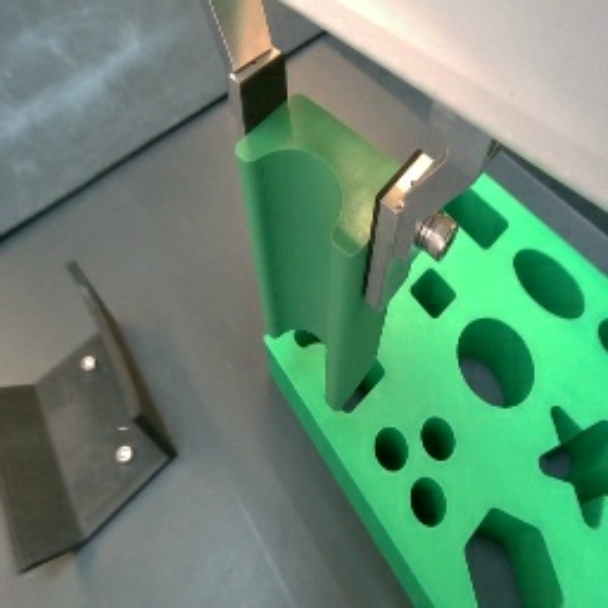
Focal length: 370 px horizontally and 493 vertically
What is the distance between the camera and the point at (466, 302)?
The camera is 0.280 m from the point at (466, 302).
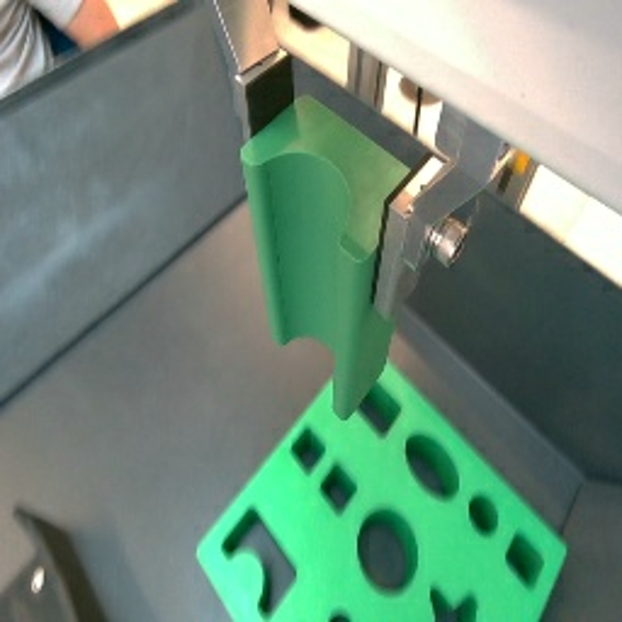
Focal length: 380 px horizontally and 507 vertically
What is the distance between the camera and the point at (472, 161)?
The camera is 0.093 m from the point at (472, 161).
